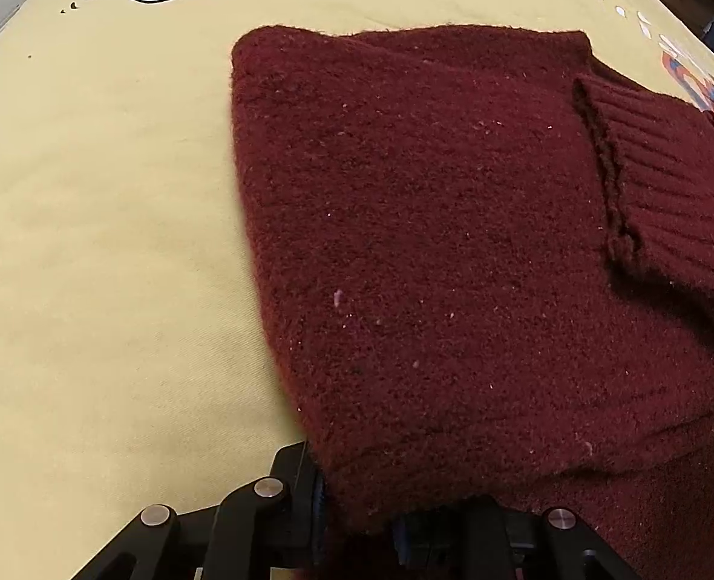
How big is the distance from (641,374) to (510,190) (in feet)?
0.23

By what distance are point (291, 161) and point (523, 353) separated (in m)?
0.08

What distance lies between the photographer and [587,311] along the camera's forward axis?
0.308 feet

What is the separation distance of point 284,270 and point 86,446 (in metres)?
0.10

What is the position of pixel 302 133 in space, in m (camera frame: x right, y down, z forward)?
(-0.015, -0.045, 0.099)

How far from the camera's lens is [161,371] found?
0.11m

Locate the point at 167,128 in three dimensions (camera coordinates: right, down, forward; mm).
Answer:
(-85, -75, 143)

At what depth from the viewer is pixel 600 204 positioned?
109 mm

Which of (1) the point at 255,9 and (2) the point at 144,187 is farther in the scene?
(1) the point at 255,9

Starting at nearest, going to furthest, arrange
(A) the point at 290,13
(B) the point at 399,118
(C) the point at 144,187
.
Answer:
(B) the point at 399,118 < (C) the point at 144,187 < (A) the point at 290,13

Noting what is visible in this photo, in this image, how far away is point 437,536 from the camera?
64mm

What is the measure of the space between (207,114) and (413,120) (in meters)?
0.10

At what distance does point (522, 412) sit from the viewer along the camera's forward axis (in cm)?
7.8

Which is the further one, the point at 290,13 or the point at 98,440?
the point at 290,13

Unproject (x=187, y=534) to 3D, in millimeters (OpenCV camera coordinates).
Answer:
(-35, 50, 59)

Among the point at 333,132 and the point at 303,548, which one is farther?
the point at 333,132

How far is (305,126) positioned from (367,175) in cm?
2.4

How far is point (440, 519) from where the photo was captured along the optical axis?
67 mm

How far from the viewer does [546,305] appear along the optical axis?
3.62 inches

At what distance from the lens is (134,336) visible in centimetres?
11.2

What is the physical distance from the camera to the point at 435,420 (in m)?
0.07

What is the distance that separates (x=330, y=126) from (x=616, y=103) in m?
0.14

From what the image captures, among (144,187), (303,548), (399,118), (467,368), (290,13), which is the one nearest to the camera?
(303,548)
